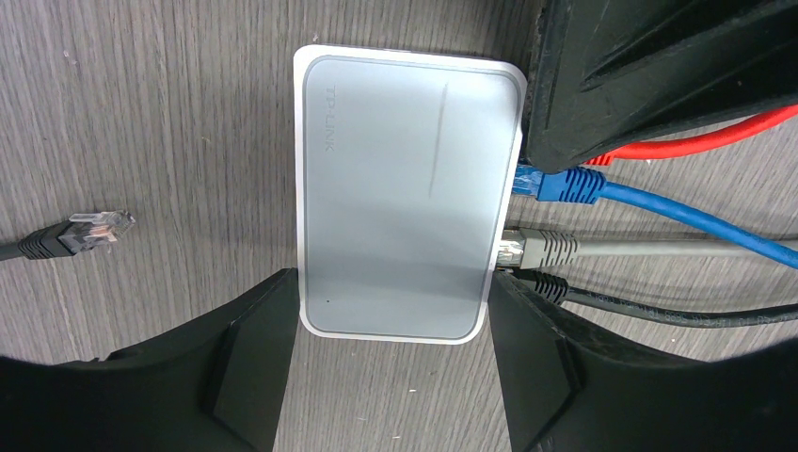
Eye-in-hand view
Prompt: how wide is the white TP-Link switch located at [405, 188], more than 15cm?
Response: No

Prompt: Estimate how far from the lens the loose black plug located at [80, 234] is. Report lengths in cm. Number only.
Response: 14.0

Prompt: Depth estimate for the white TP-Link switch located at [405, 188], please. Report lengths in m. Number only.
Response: 0.130

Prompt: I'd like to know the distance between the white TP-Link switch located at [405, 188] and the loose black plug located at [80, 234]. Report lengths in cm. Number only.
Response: 11.4

